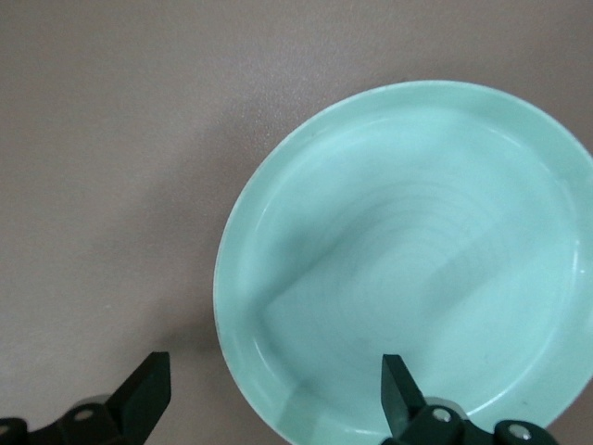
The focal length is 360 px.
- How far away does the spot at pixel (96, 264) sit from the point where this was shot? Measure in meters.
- 0.167 m from the camera.
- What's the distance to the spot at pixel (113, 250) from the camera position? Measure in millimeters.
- It's about 166 mm away.
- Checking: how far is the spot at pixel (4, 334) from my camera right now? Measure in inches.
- Roughly 6.8 in.
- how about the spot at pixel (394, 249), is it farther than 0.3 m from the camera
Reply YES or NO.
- NO
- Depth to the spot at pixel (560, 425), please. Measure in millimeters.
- The depth is 191 mm.
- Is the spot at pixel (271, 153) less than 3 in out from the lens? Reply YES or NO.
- NO
